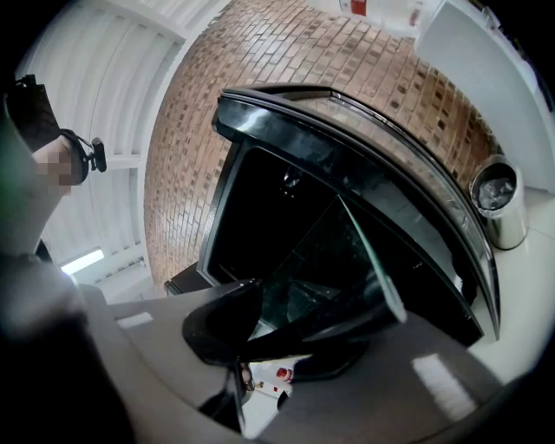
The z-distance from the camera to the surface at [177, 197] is 852mm.
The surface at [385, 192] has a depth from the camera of 94mm.
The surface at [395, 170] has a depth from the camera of 77mm.
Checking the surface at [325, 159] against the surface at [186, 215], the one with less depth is the surface at [325, 159].
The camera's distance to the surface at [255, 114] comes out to 109mm.
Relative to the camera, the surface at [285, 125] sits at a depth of 103mm.
